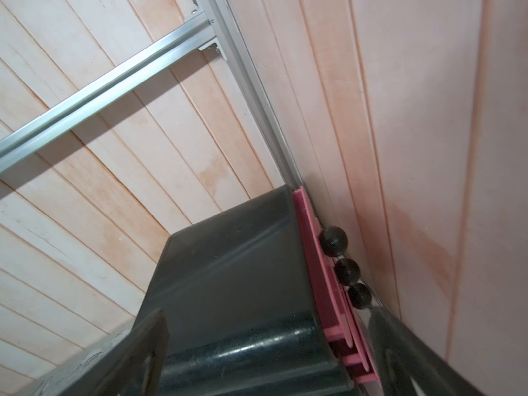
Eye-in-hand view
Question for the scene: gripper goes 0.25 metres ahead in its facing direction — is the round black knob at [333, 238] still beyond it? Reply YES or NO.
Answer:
NO
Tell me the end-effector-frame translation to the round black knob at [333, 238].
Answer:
Right by 63 millimetres, then down by 52 millimetres, then forward by 124 millimetres
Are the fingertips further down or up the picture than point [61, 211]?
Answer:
Down
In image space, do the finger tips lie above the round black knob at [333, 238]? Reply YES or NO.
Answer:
NO
